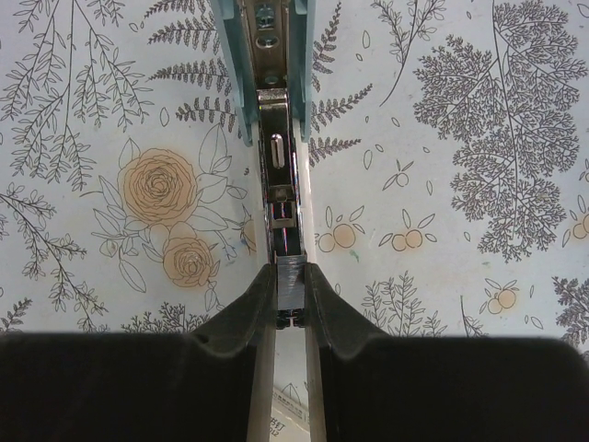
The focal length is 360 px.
Question: Tell me the distance from the viewpoint to the surface at (381, 406). Reply in plain English.
Answer: I'd estimate 3.2 cm.

Question: Am I right that the surface at (389, 309) is closer to the camera than the surface at (301, 290), or not? Return a boolean.
Answer: False

Question: Could you estimate how far the surface at (50, 69) is from the camera? Reply in plain English.
Answer: 17.9 cm from the camera.

Question: what is distance of the surface at (222, 120) to the camera
Reply in plain English.
Answer: Maybe 18.3 cm.

Question: From this vantage point, how far off is the surface at (477, 232)? Reply in plain English.
Answer: It's about 18.9 cm away.

